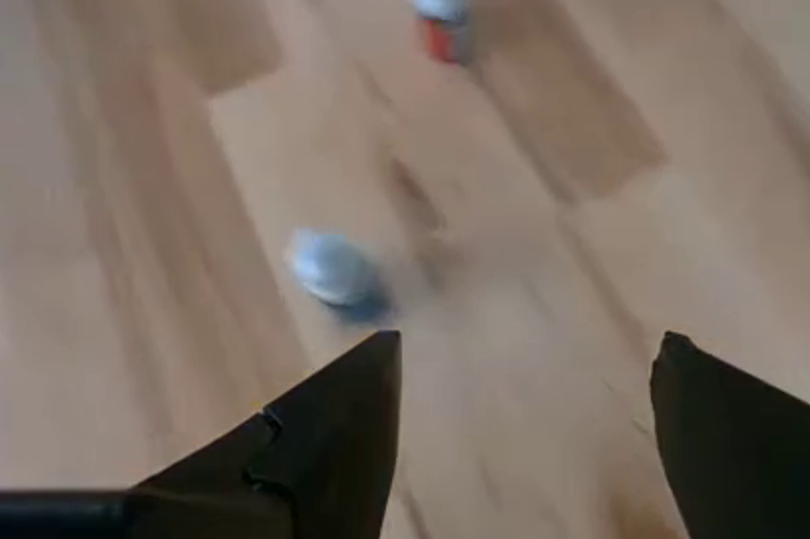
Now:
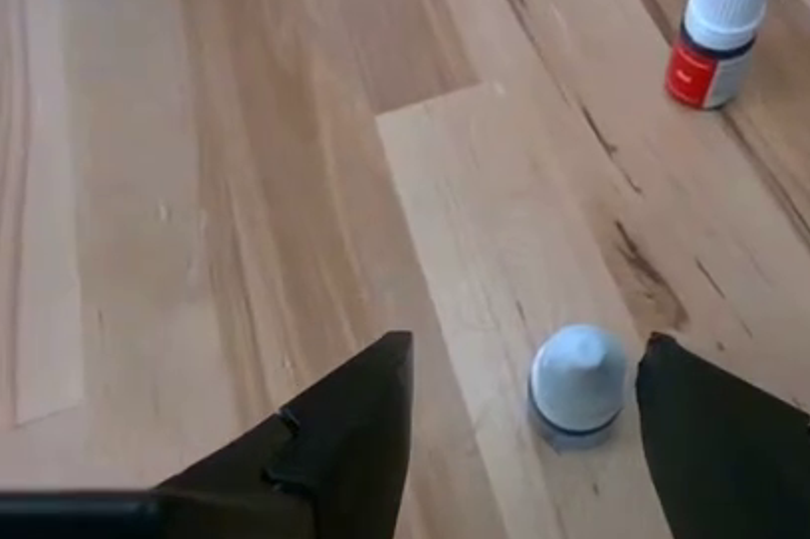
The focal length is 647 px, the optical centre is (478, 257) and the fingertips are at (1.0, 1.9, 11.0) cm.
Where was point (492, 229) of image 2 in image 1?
[303, 180]
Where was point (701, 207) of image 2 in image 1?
[455, 140]
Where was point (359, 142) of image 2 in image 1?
[196, 124]
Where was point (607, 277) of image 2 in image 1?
[387, 203]
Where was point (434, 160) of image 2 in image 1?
[256, 131]
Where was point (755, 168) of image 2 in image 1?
[495, 105]
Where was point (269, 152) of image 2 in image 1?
[127, 139]
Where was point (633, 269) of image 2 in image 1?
[406, 194]
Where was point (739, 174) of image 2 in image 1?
[483, 111]
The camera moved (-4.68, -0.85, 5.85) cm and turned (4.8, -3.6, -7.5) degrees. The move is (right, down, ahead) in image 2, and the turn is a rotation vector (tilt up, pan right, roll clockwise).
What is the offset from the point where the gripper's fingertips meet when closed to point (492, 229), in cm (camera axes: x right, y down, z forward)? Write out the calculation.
In image 1: (303, 180)
Lens distortion: small
Corrected for the turn = (303, 180) rotated by (-4.8, 3.6, 7.5) degrees = (355, 216)
Parallax in x = 355 - 492 = -137 px
Pixels from centre = 355 - 478 = -123 px
Depth = (focal length · move right - pixels from centre · move ahead) / parallax = (647 · (-4.68) - (-123) · 5.85) / (-137) = (-3027.96 - (-719.55)) / (-137) = -2308.41 / (-137) = 16.8 cm
Right of the camera = (x - centre x) · depth / focal length = (492 - 478) · 16.8 / 647 = 0.4 cm
Down from the camera = (y - centre y) · depth / focal length = (229 - 257) · 16.8 / 647 = -0.7 cm
Offset = (right, down, depth) - fingertips = (0.4, -0.7, 16.8) - (1.0, 1.9, 11.0) = (-0.6, -2.6, 5.8) cm
Would closing now pinch that exact spot? no
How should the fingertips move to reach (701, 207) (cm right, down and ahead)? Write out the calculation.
In image 1: (455, 140)
Lens distortion: small
Corrected for the turn = (455, 140) rotated by (-4.8, 3.6, 7.5) degrees = (507, 196)
Parallax in x = 507 - 701 = -194 px
Pixels from centre = 507 - 478 = 29 px
Depth = (focal length · move right - pixels from centre · move ahead) / parallax = (647 · (-4.68) - 29 · 5.85) / (-194) = (-3027.96 - 169.65) / (-194) = -3197.61 / (-194) = 16.5 cm
Right of the camera = (x - centre x) · depth / focal length = (701 - 478) · 16.5 / 647 = 5.7 cm
Down from the camera = (y - centre y) · depth / focal length = (207 - 257) · 16.5 / 647 = -1.3 cm
Offset = (right, down, depth) - fingertips = (5.7, -1.3, 16.5) - (1.0, 1.9, 11.0) = (4.7, -3.2, 5.5) cm
Would closing now pinch that exact spot? no
